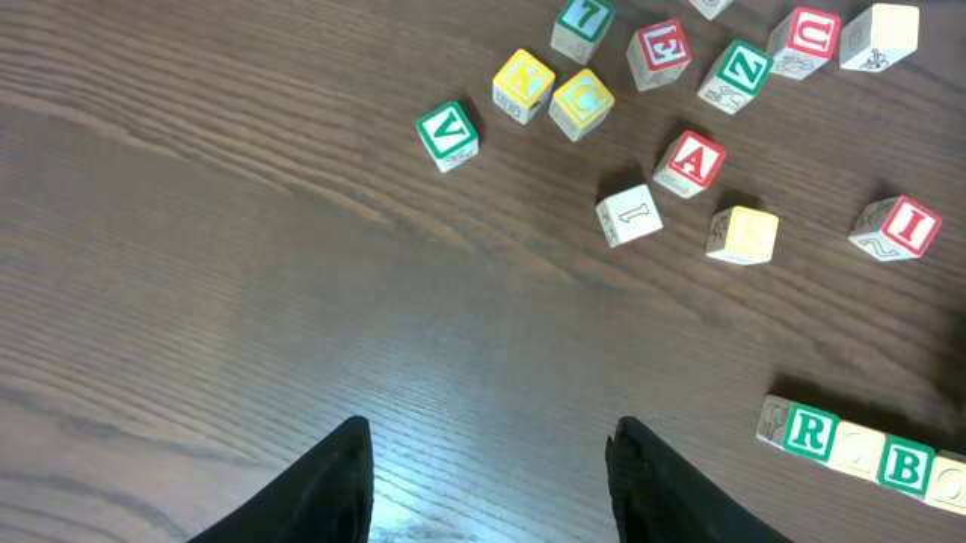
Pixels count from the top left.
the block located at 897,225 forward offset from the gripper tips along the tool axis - 218 mm
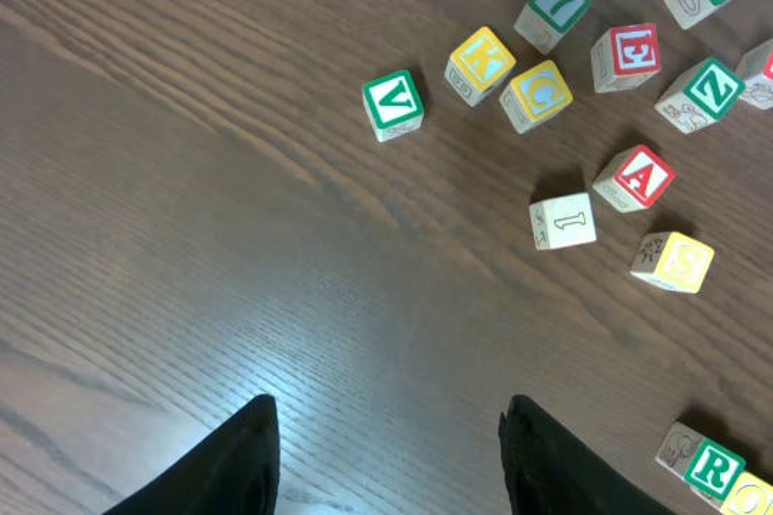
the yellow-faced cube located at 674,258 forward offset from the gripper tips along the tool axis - 183 mm
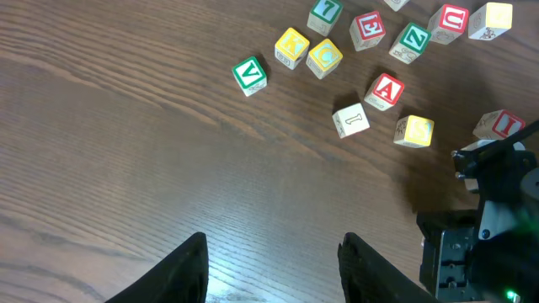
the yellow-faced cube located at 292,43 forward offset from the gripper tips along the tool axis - 268 mm
